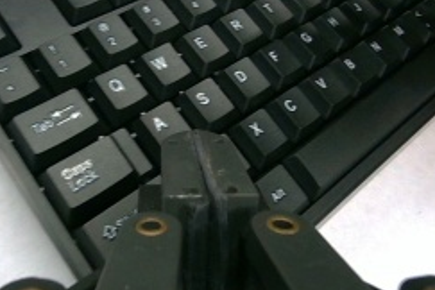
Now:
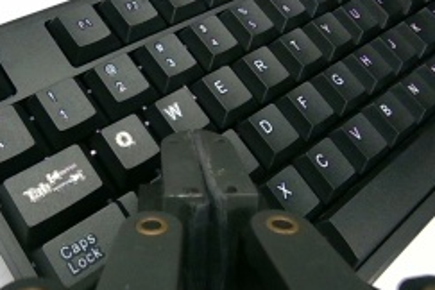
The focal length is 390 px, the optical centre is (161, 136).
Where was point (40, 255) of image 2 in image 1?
[45, 177]
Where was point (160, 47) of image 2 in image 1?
[146, 9]
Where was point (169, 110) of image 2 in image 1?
[155, 62]
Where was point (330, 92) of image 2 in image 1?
[299, 48]
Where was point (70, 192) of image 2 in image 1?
[70, 127]
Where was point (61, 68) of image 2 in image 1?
[61, 27]
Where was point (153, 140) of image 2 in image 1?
[141, 86]
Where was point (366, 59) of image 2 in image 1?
[333, 21]
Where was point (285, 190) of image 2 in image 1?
[257, 129]
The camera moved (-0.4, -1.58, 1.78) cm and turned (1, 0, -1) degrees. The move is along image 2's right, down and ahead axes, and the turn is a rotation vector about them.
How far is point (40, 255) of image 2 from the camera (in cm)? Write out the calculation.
Match in image 1: (45, 177)
Lens distortion: small
Without the rotation = (45, 177) rotated by (-1, 0, 1) degrees = (44, 182)
Parallax in y = 182 - 255 = -73 px
Pixels from centre = 182 - 136 = 46 px
Depth = (focal length * move down - pixels from centre * move ahead) / parallax = (390 * (-1.58) - 46 * 1.78) / (-73) = (-616.2 - 81.88) / (-73) = -698.08 / (-73) = 9.6 cm
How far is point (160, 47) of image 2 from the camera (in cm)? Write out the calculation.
Match in image 1: (146, 9)
Lens distortion: small
Without the rotation = (146, 9) rotated by (-1, 0, 1) degrees = (148, 16)
Parallax in y = 16 - 47 = -31 px
Pixels from centre = 16 - 136 = -120 px
Depth = (focal length * move down - pixels from centre * move ahead) / parallax = (390 * (-1.58) - (-120) * 1.78) / (-31) = (-616.2 - (-213.6)) / (-31) = -402.6 / (-31) = 13.0 cm
